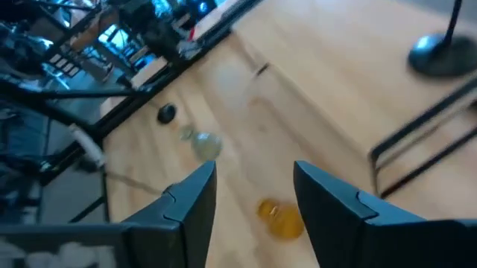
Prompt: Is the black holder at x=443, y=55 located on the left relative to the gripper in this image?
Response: no

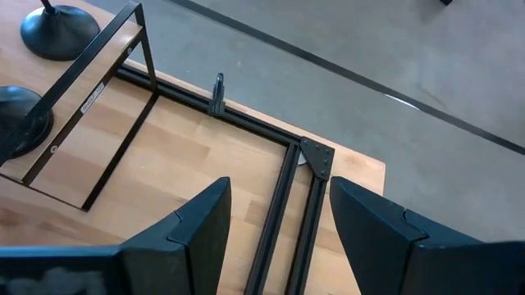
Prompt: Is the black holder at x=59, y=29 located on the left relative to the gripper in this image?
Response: yes

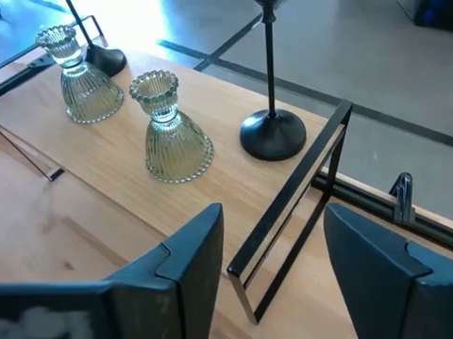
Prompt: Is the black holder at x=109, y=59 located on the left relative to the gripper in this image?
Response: yes

